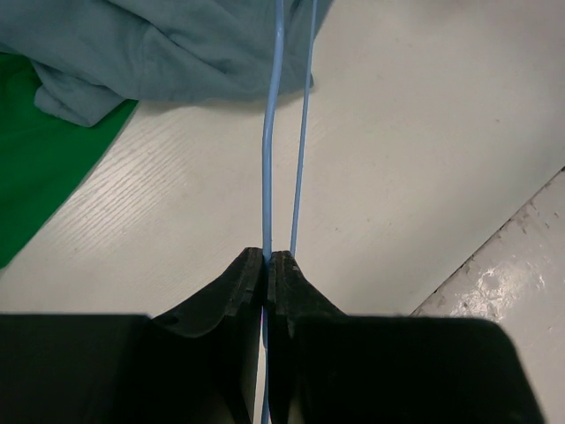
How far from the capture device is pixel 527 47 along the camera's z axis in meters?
0.40

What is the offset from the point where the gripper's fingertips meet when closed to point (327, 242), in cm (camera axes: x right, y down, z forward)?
(5.6, 0.8, 20.4)

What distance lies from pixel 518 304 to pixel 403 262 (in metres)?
0.15

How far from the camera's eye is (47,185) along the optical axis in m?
0.31

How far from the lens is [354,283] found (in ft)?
1.17

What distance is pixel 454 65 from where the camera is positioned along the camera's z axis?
0.38 metres

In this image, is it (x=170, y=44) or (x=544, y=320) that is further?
(x=544, y=320)

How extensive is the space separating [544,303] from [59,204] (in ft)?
1.70

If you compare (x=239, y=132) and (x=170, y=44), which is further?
(x=239, y=132)

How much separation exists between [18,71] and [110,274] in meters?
0.20

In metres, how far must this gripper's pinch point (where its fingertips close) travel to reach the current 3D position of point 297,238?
0.20

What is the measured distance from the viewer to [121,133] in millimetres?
327

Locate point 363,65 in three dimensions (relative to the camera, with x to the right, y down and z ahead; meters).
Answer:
(0.090, -0.162, 0.366)

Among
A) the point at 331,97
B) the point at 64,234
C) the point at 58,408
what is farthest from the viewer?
the point at 331,97

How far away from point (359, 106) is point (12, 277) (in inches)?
14.72

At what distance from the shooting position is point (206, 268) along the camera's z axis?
33.5 centimetres

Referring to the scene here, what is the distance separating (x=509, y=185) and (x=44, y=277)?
492mm

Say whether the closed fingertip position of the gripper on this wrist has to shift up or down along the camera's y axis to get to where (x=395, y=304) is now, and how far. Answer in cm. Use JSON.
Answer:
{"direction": "down", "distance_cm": 7.4}

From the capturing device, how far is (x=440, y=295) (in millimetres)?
369

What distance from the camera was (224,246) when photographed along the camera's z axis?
13.32 inches

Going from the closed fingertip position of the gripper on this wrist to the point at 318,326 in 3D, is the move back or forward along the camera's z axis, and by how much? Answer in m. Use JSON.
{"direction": "back", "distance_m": 0.115}

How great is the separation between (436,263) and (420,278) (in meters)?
0.03

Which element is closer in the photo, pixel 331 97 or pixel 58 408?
pixel 58 408

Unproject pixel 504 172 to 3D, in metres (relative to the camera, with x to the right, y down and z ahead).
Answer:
(0.255, -0.051, 0.387)

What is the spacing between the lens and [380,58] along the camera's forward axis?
0.37 metres

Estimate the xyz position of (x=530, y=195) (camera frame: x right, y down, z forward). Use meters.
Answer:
(0.288, -0.025, 0.391)

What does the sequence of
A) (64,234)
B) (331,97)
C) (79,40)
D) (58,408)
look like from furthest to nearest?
(331,97) > (64,234) > (79,40) > (58,408)
